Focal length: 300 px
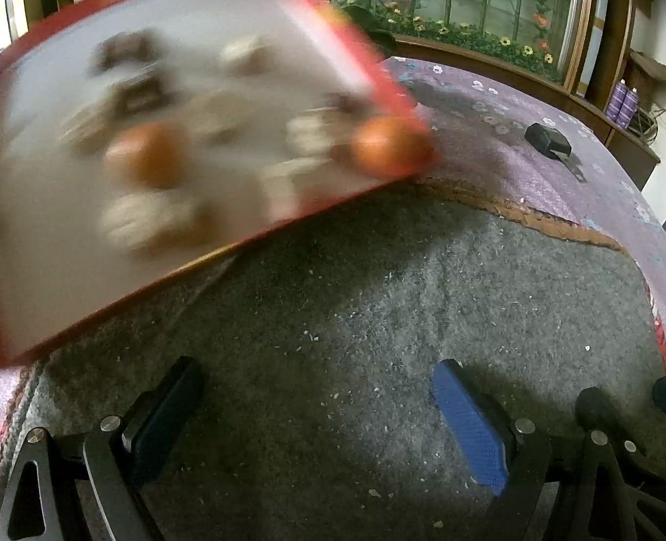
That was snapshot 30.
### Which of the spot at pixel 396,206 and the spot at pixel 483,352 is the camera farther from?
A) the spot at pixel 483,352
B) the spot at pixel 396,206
B) the spot at pixel 396,206

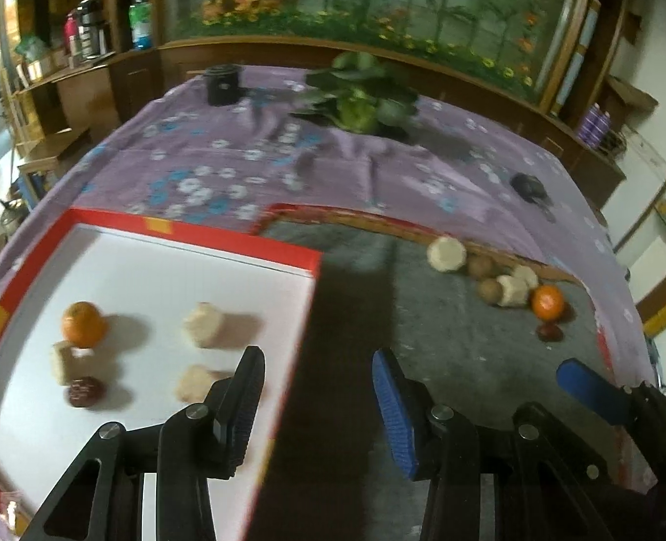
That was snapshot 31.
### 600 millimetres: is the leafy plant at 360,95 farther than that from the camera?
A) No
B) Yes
A) No

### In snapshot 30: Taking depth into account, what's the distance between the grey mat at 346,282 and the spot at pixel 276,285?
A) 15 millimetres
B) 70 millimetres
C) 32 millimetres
C) 32 millimetres

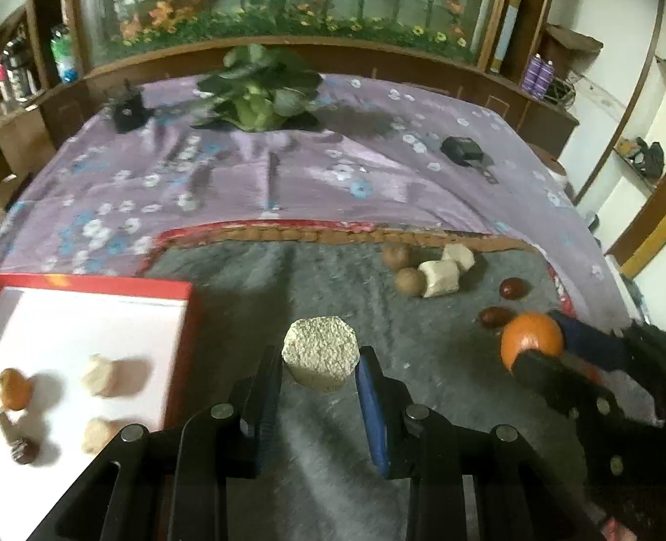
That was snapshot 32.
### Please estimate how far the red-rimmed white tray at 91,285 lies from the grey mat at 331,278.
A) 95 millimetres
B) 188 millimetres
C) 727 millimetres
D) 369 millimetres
B) 188 millimetres

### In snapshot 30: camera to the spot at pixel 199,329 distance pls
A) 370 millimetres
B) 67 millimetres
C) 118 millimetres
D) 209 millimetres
C) 118 millimetres

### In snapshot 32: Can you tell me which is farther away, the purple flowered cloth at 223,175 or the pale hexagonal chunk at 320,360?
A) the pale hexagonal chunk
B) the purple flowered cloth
B) the purple flowered cloth

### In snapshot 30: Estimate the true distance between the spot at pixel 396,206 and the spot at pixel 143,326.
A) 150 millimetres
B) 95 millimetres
A) 150 millimetres

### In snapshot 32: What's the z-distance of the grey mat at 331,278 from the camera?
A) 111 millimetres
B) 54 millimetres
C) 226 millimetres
C) 226 millimetres

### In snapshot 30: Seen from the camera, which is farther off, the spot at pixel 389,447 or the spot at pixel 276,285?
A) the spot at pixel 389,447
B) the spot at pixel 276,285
B) the spot at pixel 276,285

